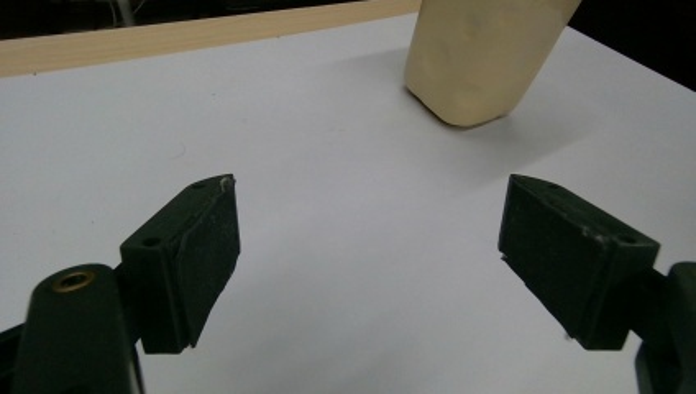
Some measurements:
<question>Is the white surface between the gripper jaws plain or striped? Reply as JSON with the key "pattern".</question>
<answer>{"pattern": "plain"}</answer>
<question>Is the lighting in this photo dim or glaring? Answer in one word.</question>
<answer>Dim</answer>
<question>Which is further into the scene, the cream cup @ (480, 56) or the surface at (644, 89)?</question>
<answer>the surface at (644, 89)</answer>
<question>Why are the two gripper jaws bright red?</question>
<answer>They aren't red; they're black.</answer>
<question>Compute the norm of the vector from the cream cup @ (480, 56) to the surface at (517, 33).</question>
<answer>2.5 centimetres</answer>
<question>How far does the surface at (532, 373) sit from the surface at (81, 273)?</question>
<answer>18.8 centimetres</answer>
